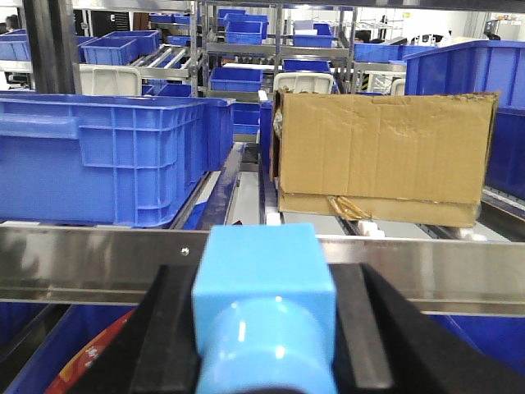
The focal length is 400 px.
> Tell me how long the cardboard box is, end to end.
I make the cardboard box about 33.9 cm.
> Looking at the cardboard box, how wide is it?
The cardboard box: about 18.5 cm.
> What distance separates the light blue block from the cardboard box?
54.1 cm
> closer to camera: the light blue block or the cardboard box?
The light blue block, it seems.
